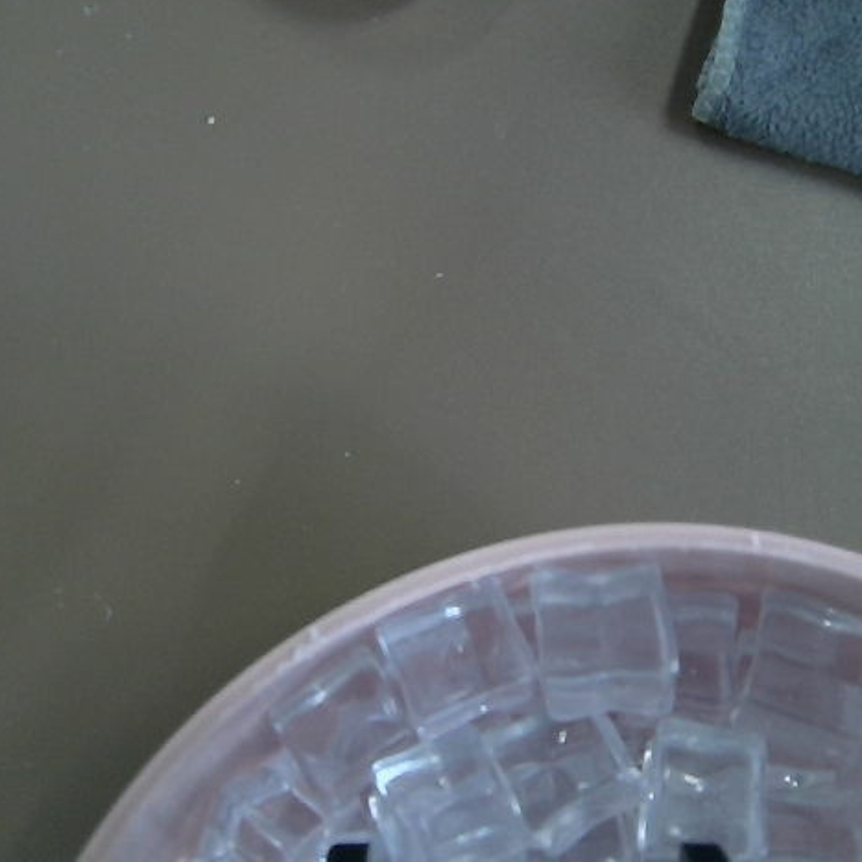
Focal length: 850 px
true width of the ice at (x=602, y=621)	2.5 cm
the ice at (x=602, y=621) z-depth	16.0 cm
